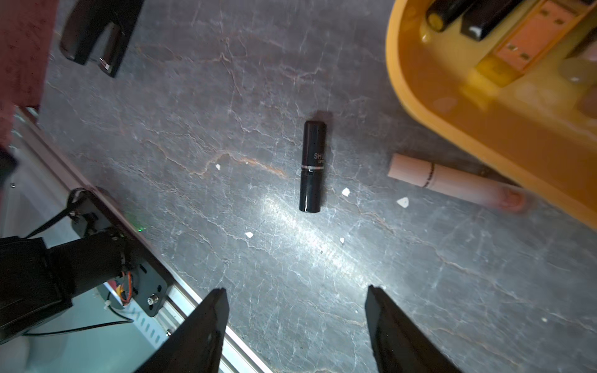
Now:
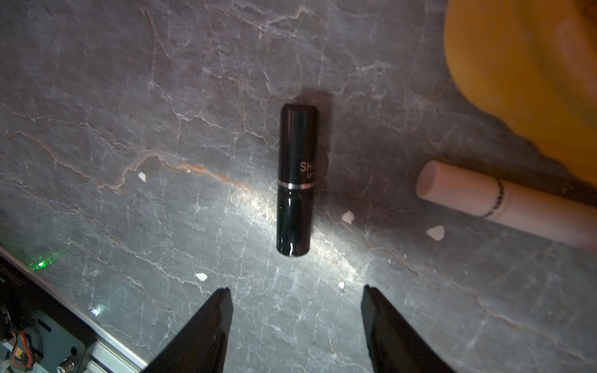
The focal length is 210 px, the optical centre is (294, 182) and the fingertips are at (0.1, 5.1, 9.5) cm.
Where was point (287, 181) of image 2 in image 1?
[306, 164]
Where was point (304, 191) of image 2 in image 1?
[316, 171]
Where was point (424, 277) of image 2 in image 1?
[397, 234]
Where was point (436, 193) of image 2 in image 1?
[393, 171]
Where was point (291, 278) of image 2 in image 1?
[308, 235]
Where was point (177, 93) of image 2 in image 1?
[244, 116]
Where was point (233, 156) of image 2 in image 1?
[274, 153]
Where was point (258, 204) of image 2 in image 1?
[288, 183]
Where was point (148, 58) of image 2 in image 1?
[229, 96]
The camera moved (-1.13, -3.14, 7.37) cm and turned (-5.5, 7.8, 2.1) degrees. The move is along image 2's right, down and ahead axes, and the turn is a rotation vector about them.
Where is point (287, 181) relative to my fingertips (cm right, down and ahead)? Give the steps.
Same point in image 1: (306, 164)
Lens distortion: small, but non-square pixels can throw off triangulation
Depth by eye ≈ 10.7 cm
Right of the camera = (x - centre x) × depth / focal length = (287 - 294) × 10.7 / 210 = -0.4 cm
Down from the camera = (y - centre y) × depth / focal length = (181 - 182) × 10.7 / 210 = -0.1 cm
From the fingertips = (right, down, depth) - fingertips = (-0.4, -0.1, 10.7) - (0.1, 5.1, 9.5) = (-0.5, -5.2, 1.2) cm
Between the fingers? no
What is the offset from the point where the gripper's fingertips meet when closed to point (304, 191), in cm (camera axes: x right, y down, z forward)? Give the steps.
Same point in image 1: (316, 171)
Lens distortion: small
Without the rotation = (316, 171) rotated by (5.5, -7.8, -2.1) degrees = (287, 150)
Shift in y = 150 - 191 = -41 px
Pixels from centre = 150 - 182 = -32 px
Depth = (focal length × move down - pixels from centre × move ahead) / shift = (210 × (-3.14) - (-32) × 7.37) / (-41) = (-659.4 - (-235.84)) / (-41) = -423.56 / (-41) = 10.3 cm
Right of the camera = (x - centre x) × depth / focal length = (304 - 294) × 10.3 / 210 = 0.5 cm
Down from the camera = (y - centre y) × depth / focal length = (191 - 182) × 10.3 / 210 = 0.4 cm
From the fingertips = (right, down, depth) - fingertips = (0.5, 0.4, 10.3) - (0.1, 5.1, 9.5) = (0.4, -4.7, 0.8) cm
Between the fingers? no
